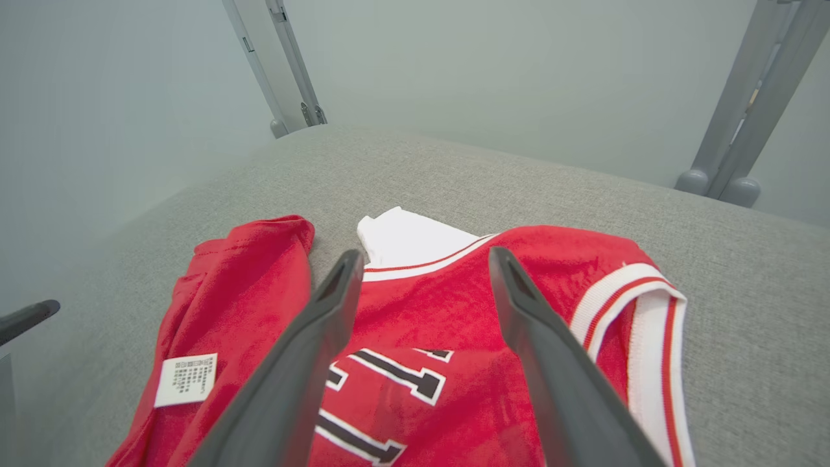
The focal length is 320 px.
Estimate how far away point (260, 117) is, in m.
0.919
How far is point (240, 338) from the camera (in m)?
0.206
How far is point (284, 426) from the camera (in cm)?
5.8
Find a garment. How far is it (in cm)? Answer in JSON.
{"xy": [428, 399], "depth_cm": 15.0}
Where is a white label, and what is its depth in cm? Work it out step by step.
Location: (189, 371)
Edges: (160, 383), (214, 376)
Size in pixels = sqrt((214 - 160)**2 + (383 - 376)**2) = 54 px
Real size ~ 3.1 cm
Distance from the camera = focal length * real size / size in pixels = 320 * 3.1 / 54 = 18.4 cm
